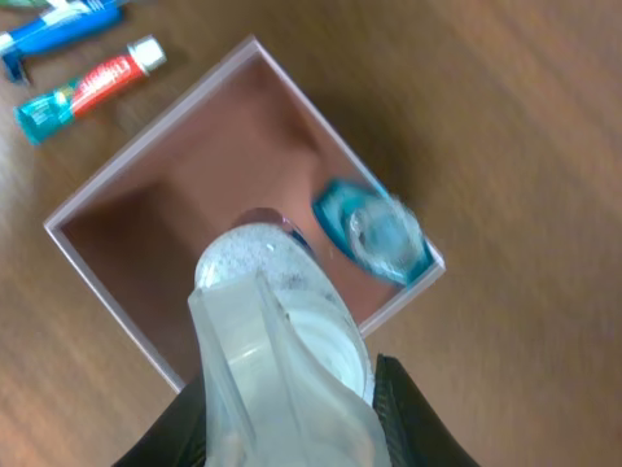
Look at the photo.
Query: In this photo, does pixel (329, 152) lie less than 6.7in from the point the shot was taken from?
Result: No
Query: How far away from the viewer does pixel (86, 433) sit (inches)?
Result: 14.4
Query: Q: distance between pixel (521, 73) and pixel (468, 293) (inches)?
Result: 7.6
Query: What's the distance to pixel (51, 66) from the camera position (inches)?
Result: 14.1
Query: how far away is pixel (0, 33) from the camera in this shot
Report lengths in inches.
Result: 14.1
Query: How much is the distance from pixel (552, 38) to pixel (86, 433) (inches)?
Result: 21.1
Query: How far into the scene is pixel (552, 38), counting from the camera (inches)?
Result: 14.6
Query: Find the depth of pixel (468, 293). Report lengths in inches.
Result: 14.6
